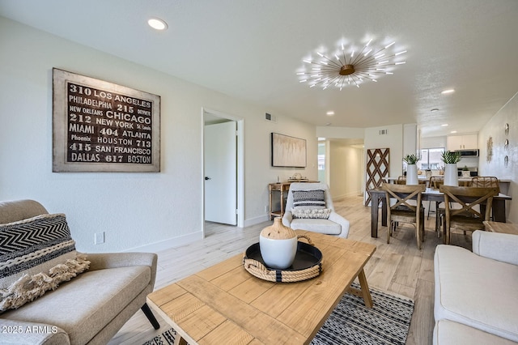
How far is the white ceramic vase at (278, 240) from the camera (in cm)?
116.2
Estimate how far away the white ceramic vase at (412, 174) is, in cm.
345.3
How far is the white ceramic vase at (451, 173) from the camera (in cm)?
307.2
